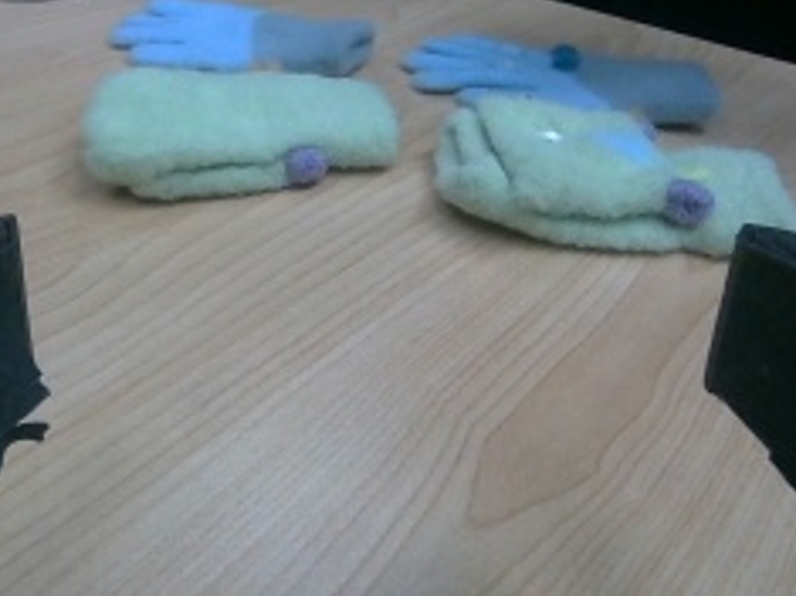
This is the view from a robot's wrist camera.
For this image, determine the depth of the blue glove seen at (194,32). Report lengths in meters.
Roughly 0.366 meters.
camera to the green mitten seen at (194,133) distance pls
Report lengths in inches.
Roughly 9.7 inches.
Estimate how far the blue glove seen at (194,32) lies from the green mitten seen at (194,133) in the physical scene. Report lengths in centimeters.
Roughly 13.8 centimeters.
